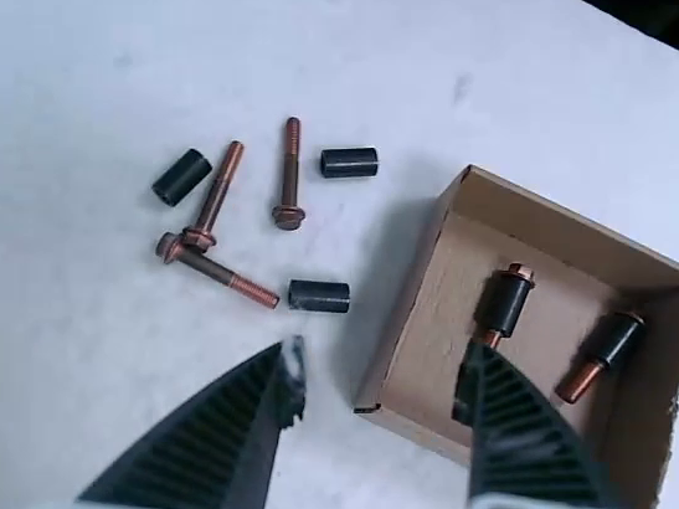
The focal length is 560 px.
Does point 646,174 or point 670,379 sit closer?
point 670,379

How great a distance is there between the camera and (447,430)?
32.4 cm

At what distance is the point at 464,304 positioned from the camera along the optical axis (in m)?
0.348

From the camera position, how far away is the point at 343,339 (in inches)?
12.94

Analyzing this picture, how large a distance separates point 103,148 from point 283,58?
0.130 m

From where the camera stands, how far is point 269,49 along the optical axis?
379 millimetres

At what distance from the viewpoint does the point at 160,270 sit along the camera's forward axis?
32.2cm

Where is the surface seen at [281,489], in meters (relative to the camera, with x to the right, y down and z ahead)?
(-0.031, 0.126, 0.300)

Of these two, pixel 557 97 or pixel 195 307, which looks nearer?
pixel 195 307

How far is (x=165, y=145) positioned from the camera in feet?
1.134

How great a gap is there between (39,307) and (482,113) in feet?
0.996

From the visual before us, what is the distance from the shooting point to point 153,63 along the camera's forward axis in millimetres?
361

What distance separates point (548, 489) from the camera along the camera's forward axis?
84 mm

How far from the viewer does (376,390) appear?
0.282 meters

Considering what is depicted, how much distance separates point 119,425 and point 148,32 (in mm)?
244

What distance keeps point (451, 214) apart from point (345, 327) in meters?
0.103

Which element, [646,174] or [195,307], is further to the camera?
[646,174]

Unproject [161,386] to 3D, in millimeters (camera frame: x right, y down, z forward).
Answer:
(-96, 72, 303)

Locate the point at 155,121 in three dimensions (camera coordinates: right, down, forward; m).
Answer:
(-0.114, -0.083, 0.350)

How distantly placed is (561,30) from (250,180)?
26.4 centimetres

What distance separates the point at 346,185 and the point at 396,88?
82 mm
